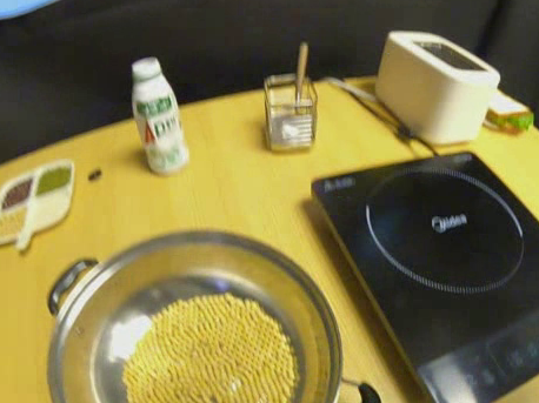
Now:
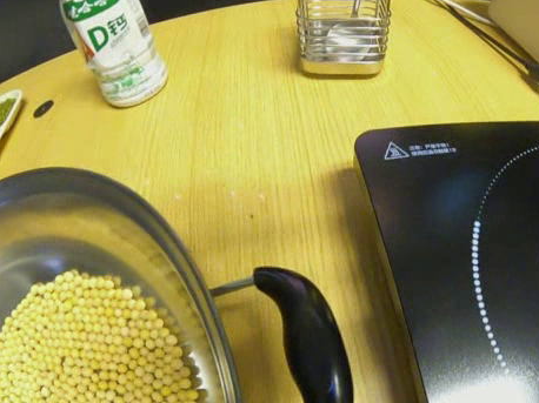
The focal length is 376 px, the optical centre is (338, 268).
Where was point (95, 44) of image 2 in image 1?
[157, 133]
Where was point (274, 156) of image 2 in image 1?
[269, 197]
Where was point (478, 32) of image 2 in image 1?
[368, 108]
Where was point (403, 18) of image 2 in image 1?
[323, 105]
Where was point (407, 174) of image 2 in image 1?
[337, 192]
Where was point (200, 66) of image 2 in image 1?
[206, 148]
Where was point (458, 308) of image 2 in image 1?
[366, 235]
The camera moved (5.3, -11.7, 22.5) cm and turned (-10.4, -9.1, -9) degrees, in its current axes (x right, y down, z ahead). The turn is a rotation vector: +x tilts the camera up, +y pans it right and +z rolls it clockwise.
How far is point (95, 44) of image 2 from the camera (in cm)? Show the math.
In image 1: (157, 133)
Lens distortion: too large to triangulate
Depth: about 19.8 cm
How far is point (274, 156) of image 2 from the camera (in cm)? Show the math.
In image 1: (269, 197)
Lens distortion: too large to triangulate
Depth: about 25.0 cm
